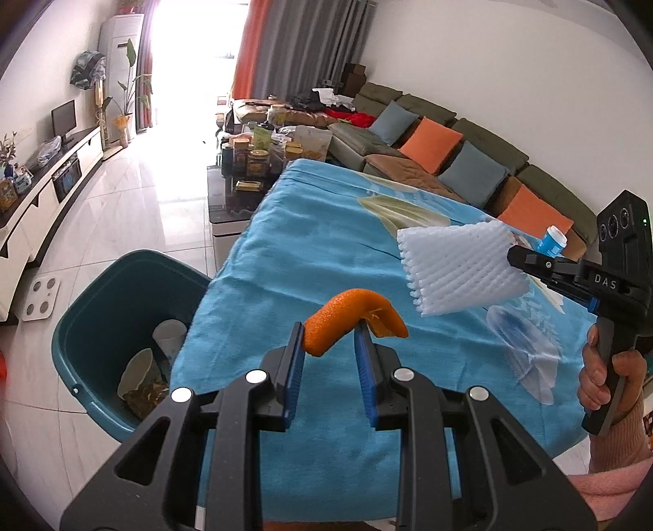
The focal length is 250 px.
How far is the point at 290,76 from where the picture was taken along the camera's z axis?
2.658m

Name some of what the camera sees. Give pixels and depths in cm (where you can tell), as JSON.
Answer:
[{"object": "foam net", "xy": [456, 267]}, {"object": "white scale", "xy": [41, 294]}, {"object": "teal trash bin", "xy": [118, 322], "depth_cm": 22.9}, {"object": "sofa", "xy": [449, 159], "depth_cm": 157.9}, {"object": "blue cloth-covered table", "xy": [318, 253], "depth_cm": 23.8}, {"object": "low table", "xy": [230, 200], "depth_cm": 83.4}]

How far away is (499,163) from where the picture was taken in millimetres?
1245

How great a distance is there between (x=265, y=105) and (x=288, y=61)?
1114mm

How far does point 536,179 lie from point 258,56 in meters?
3.280

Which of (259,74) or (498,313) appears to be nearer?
(498,313)

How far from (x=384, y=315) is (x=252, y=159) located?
37.78 inches

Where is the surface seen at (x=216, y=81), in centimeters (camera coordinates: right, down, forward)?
(-159.0, -257.2, 259.1)

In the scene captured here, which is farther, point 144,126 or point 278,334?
point 144,126

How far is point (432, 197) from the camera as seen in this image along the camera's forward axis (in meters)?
0.425

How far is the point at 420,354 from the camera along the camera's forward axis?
7.24 inches

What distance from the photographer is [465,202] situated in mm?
1377

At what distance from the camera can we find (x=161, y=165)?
1.720 metres

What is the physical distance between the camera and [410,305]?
0.719ft

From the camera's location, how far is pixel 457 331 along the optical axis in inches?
8.26

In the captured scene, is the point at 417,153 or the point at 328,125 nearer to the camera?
the point at 417,153

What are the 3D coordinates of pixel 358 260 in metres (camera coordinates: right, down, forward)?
(0.029, -0.003, 0.248)

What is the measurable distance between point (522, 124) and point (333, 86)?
8.110 feet
